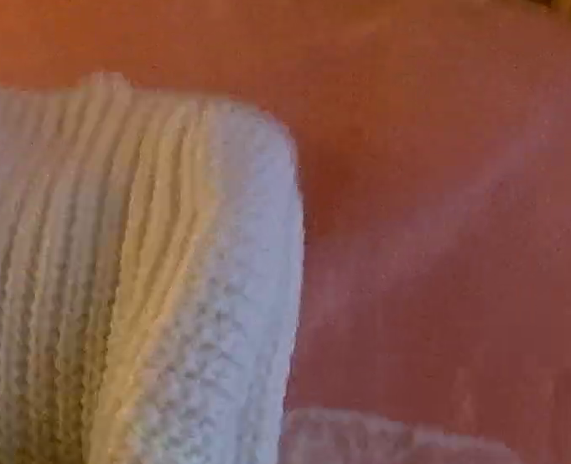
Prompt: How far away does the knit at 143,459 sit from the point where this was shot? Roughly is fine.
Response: 9 centimetres.

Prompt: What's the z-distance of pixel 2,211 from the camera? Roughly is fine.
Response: 13 centimetres.

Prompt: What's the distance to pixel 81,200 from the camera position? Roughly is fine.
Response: 13 centimetres.

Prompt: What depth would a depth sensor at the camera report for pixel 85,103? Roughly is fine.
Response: 16 centimetres.

